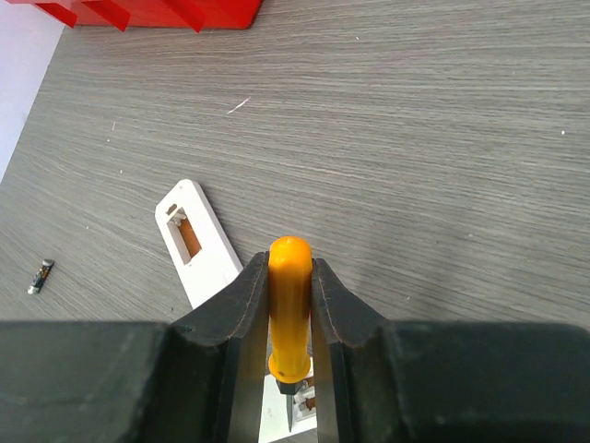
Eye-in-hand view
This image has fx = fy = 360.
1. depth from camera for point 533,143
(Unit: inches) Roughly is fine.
around 8 inches
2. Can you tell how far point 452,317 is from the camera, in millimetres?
around 194 millimetres
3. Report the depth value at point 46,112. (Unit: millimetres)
around 511 millimetres
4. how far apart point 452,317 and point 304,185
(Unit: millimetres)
around 129 millimetres
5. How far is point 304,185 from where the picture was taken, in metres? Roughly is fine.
around 0.26 metres
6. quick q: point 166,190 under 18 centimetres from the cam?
no
